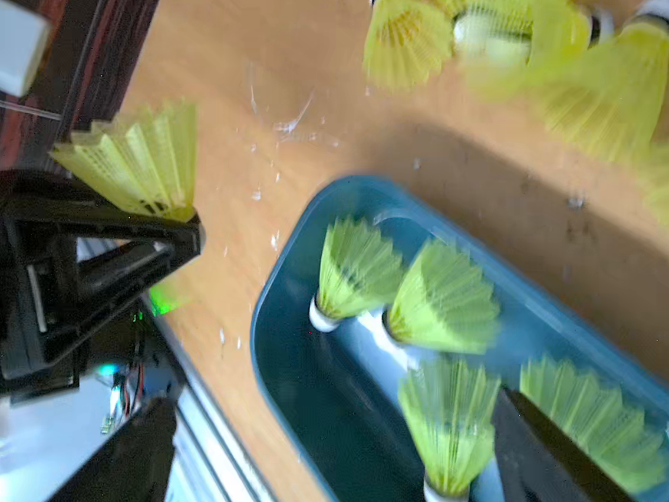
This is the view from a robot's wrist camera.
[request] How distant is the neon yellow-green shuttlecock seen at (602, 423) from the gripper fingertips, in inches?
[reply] Approximately 7.0 inches
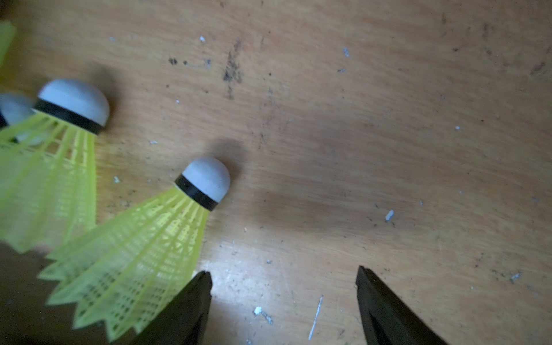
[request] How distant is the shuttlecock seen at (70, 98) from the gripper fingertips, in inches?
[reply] Approximately 5.4 inches
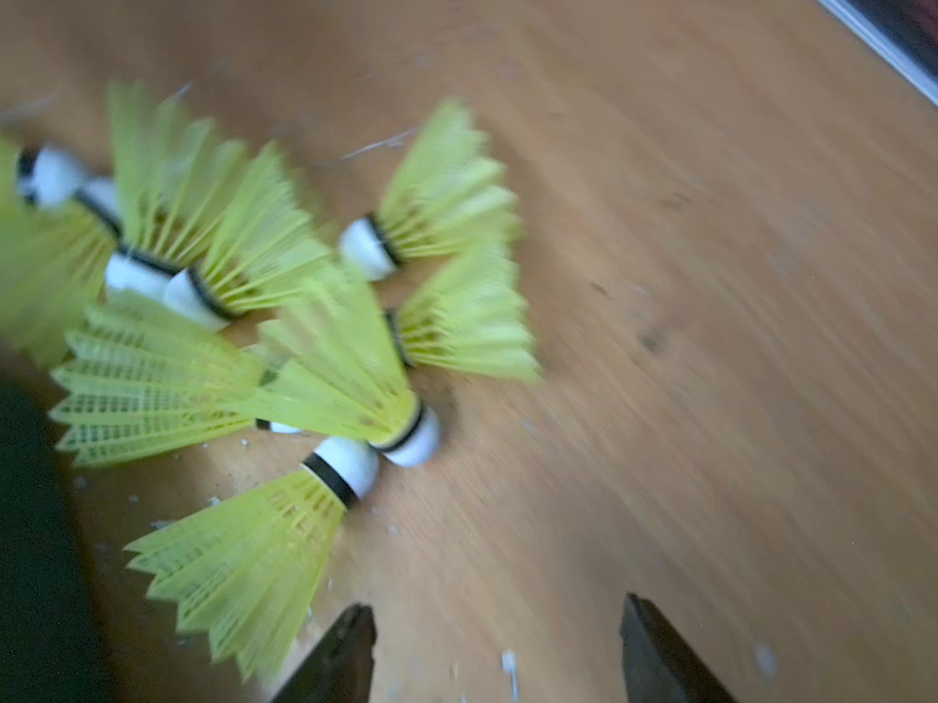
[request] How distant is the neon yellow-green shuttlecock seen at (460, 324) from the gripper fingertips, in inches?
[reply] Approximately 4.3 inches
